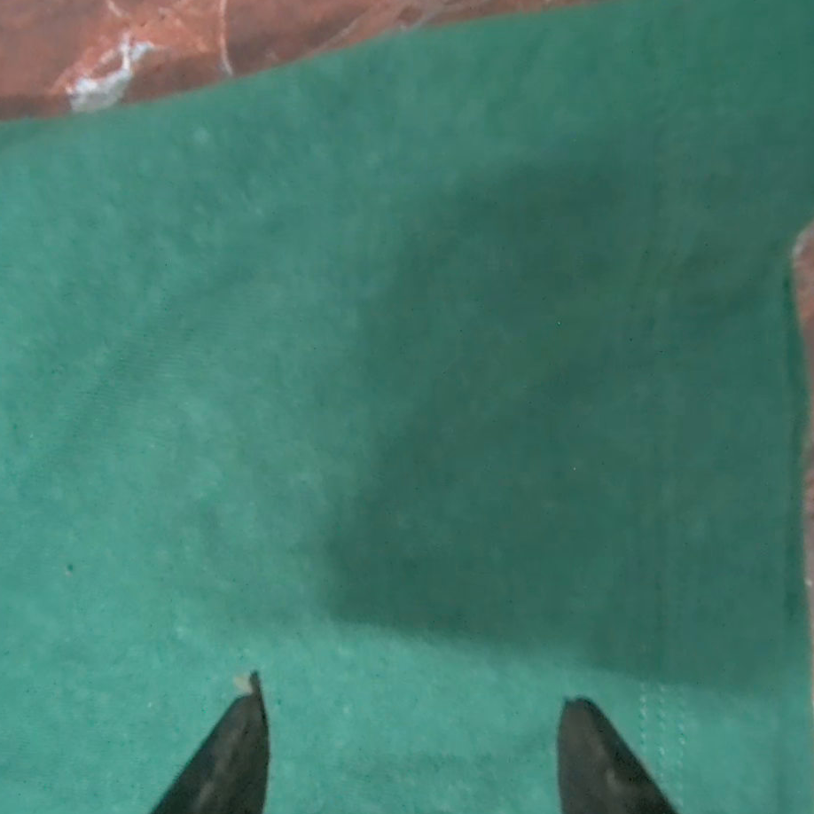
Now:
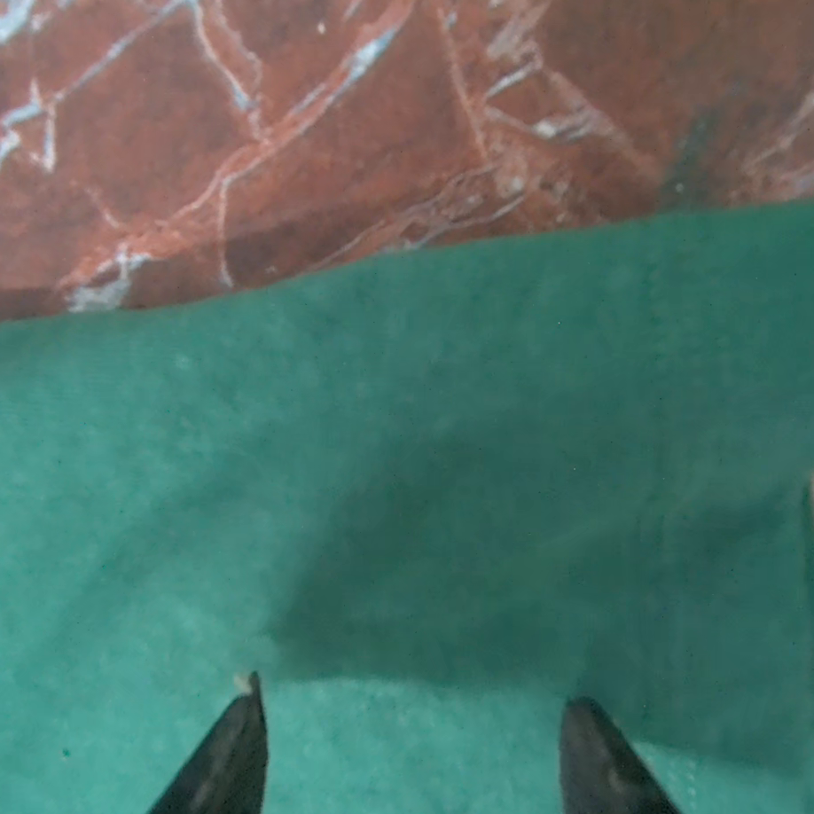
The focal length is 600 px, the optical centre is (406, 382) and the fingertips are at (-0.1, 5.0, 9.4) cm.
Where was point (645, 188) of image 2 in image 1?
out of view
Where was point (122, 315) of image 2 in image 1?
[128, 103]
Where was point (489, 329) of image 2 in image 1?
[496, 86]
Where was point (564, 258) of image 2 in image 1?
[566, 20]
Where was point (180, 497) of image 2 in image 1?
[191, 290]
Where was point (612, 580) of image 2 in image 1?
[606, 369]
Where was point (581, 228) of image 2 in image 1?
[569, 4]
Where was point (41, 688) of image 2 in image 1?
[45, 501]
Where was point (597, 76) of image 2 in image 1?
out of view
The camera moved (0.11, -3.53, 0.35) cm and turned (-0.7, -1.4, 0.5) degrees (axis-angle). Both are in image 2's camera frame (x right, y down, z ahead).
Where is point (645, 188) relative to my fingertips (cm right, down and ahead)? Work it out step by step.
In image 1: out of view, so can't triangulate
Depth by eye: about 8.9 cm
Right of the camera: about 3.6 cm
Down from the camera: about -2.7 cm
From the fingertips = (right, down, depth) - fingertips = (3.6, -2.7, 8.9) - (-0.1, 5.0, 9.4) = (3.7, -7.7, -0.5) cm
Between the fingers? no
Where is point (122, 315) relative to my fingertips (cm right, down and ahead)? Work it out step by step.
In image 1: (128, 103)
Lens distortion: small
Without the rotation = (128, 103) rotated by (0.7, 1.4, -0.5) degrees = (142, 100)
Shift in y = 100 - 315 = -215 px
Pixels from centre = 100 - 382 = -282 px
Depth = (focal length * move down - pixels from centre * move ahead) / shift = (600 * (-3.53) - (-282) * 0.35) / (-215) = (-2118 - (-98.7)) / (-215) = -2019.3 / (-215) = 9.4 cm
Right of the camera = (x - centre x) * depth / focal length = (122 - 406) * 9.4 / 600 = -4.4 cm
Down from the camera = (y - centre y) * depth / focal length = (315 - 382) * 9.4 / 600 = -1.0 cm
From the fingertips = (right, down, depth) - fingertips = (-4.4, -1.0, 9.4) - (-0.1, 5.0, 9.4) = (-4.3, -6.0, 0.0) cm
Between the fingers? no
